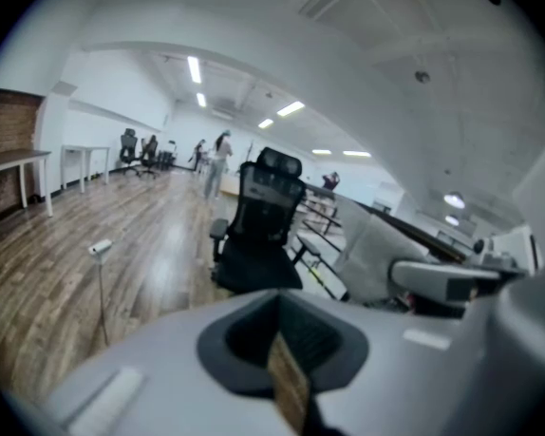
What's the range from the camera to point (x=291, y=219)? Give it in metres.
1.110 metres
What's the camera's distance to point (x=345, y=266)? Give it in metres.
0.136 metres
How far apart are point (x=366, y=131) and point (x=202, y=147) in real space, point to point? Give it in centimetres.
567.8 centimetres
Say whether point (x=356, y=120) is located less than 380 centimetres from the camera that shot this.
yes
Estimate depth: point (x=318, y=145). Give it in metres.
5.696 metres
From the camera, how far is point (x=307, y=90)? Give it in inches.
57.1 inches
